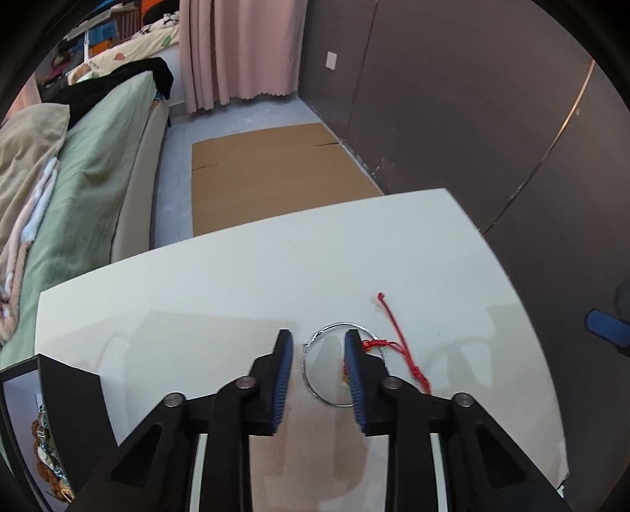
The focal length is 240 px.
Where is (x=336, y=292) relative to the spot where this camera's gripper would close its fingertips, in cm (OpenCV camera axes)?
(1.3, -2.3, 2.7)

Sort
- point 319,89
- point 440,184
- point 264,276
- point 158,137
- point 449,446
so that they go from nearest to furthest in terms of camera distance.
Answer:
point 449,446 < point 264,276 < point 440,184 < point 158,137 < point 319,89

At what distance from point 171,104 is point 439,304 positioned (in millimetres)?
1601

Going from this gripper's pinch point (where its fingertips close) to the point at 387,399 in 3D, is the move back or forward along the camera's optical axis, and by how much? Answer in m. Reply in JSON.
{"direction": "back", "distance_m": 0.060}

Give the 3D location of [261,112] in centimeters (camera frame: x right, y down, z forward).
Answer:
(-32.1, -93.0, 114.8)

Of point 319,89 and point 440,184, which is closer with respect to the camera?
point 440,184

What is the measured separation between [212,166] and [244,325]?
3.133ft

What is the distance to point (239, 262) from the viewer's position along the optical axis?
0.524 ft

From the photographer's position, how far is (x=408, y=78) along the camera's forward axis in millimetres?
523

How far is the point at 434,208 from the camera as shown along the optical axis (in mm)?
206

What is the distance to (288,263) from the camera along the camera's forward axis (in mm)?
164

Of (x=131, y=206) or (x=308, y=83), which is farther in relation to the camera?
(x=308, y=83)

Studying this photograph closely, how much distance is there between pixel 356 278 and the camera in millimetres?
163

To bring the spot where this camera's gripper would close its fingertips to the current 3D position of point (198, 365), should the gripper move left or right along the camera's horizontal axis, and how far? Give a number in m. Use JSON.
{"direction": "left", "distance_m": 0.070}

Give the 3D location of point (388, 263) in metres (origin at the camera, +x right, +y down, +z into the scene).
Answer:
(0.052, -0.008, 0.172)

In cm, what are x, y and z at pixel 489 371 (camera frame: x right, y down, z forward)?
(12.9, 7.3, 13.7)

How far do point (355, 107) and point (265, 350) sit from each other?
3.385 feet

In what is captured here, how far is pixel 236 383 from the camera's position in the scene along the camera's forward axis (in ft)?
0.25

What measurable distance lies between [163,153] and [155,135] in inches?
9.49

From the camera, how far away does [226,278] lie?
0.503 ft

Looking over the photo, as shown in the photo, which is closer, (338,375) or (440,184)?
(338,375)

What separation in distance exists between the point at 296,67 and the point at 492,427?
164.4cm

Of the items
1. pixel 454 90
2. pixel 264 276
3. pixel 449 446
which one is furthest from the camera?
pixel 454 90

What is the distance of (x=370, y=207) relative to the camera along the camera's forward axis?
0.20 metres

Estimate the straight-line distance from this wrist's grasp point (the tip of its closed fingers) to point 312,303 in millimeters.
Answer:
26

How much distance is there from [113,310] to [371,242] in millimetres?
202

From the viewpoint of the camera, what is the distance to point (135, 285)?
0.14 metres
